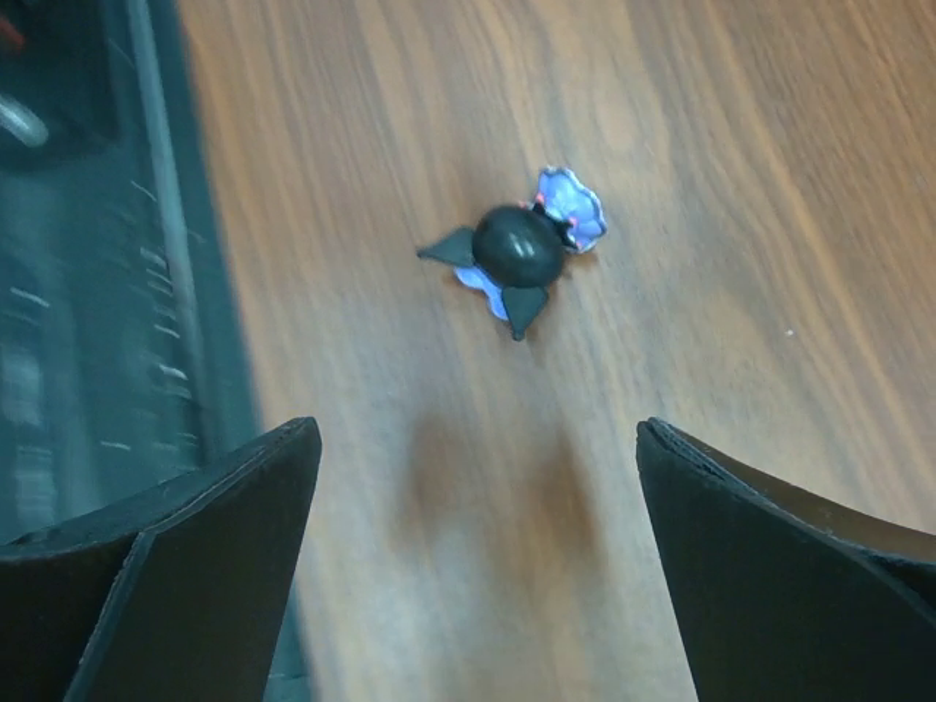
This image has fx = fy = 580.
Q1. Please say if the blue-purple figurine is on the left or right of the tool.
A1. Right

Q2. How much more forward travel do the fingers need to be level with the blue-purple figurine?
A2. Approximately 77mm

